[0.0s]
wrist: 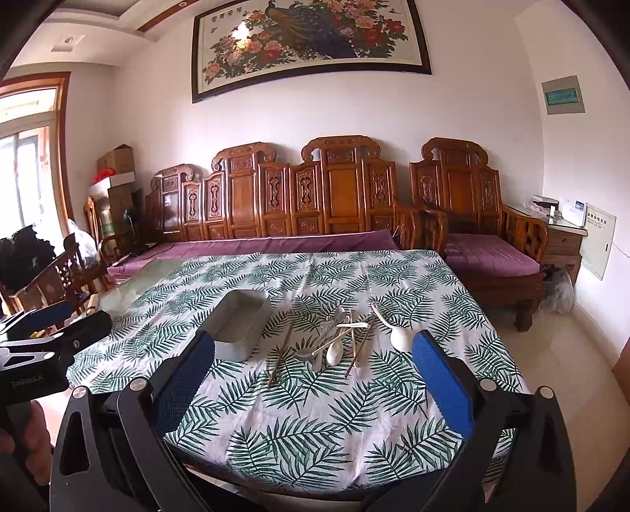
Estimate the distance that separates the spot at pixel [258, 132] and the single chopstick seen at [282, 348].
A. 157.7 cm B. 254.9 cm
A

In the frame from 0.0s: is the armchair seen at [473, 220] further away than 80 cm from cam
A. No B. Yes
B

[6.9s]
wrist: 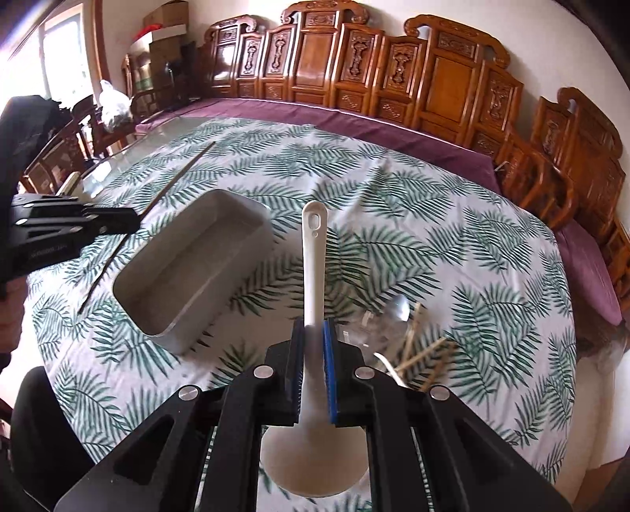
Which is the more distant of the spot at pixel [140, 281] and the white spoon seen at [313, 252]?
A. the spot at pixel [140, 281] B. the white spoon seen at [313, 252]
A

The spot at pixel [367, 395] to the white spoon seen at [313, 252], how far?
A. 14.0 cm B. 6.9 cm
B

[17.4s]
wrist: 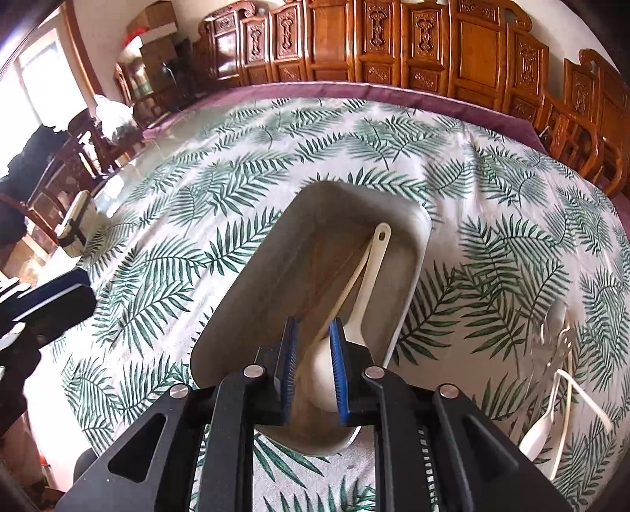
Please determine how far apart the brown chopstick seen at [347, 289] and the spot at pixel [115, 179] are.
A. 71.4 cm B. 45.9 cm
A

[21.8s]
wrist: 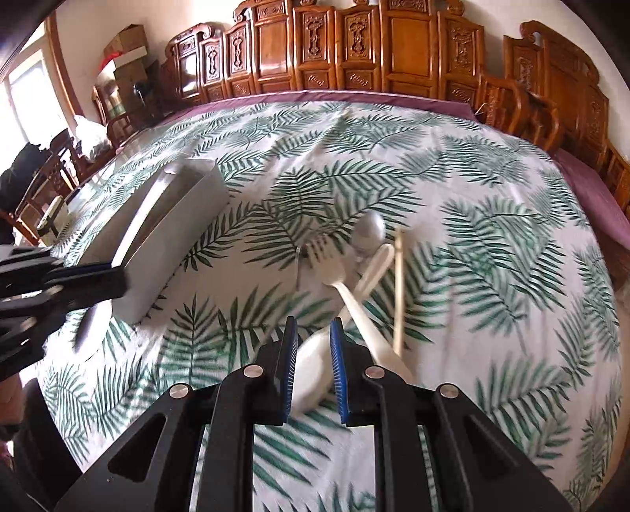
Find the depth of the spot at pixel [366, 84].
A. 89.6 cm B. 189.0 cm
A

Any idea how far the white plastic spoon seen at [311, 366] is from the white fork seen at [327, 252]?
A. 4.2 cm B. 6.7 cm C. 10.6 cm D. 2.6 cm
C

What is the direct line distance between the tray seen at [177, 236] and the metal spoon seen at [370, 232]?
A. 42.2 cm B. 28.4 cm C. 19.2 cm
C

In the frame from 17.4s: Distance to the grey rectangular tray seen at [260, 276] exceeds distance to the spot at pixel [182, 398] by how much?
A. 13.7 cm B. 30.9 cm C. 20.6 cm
A

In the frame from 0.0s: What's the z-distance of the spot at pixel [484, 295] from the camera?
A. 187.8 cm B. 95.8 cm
B

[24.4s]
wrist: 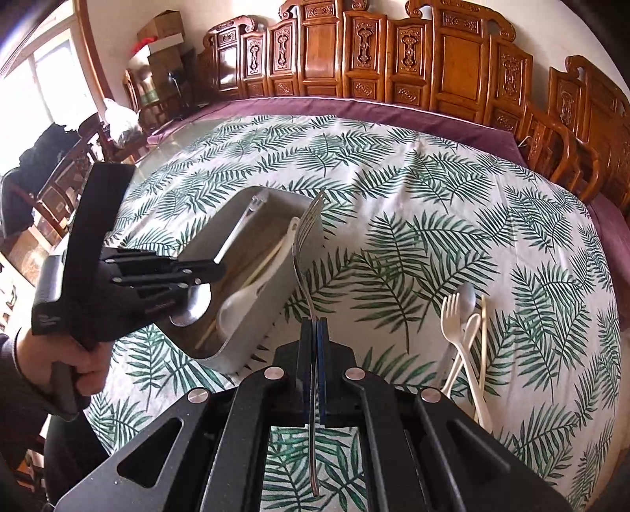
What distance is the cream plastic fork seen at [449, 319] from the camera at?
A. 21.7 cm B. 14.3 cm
A

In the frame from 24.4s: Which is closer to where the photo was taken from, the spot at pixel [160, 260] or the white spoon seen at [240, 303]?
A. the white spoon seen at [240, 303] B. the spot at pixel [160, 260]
B

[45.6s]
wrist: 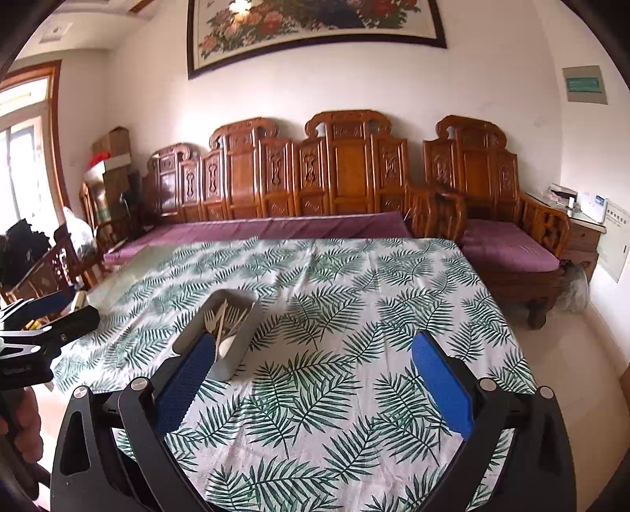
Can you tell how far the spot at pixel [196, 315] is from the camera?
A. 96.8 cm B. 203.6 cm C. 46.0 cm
C

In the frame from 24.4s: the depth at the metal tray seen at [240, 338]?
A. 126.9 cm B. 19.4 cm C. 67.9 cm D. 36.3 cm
B

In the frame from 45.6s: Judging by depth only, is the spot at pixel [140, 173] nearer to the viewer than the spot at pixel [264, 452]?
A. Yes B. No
B

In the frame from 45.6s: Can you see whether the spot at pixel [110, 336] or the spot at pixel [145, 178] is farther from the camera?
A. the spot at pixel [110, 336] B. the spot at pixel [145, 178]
B

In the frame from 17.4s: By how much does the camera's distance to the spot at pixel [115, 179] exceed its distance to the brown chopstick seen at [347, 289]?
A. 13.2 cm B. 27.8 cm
B

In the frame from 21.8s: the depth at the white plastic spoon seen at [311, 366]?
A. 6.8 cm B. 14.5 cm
B

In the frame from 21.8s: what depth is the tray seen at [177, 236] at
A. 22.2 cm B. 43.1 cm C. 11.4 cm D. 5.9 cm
A

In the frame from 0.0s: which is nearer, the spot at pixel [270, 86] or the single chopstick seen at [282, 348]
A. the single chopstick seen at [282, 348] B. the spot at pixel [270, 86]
A

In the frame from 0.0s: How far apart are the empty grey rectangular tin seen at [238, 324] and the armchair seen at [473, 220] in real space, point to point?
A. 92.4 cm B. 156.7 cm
B

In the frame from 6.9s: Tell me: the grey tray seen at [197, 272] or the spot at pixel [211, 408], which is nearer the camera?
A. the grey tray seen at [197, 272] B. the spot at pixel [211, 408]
B

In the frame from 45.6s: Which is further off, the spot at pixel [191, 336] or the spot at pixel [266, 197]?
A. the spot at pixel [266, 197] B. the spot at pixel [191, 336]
A

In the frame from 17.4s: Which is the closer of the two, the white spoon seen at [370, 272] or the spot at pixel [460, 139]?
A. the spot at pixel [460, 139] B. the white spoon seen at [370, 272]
B

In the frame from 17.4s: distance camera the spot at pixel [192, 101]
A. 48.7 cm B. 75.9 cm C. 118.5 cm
C

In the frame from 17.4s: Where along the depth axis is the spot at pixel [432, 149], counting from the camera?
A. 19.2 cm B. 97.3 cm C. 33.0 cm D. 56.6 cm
C

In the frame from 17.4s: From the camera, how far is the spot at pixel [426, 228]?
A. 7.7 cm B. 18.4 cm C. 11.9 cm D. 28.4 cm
B

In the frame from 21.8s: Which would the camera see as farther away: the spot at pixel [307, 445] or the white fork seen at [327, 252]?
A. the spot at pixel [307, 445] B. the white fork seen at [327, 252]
B

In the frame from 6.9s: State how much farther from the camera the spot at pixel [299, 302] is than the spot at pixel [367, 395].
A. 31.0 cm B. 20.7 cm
B

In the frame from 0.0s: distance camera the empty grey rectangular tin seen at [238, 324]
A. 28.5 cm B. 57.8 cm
B

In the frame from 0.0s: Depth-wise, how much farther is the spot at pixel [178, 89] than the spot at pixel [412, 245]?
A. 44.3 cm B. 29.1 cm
A

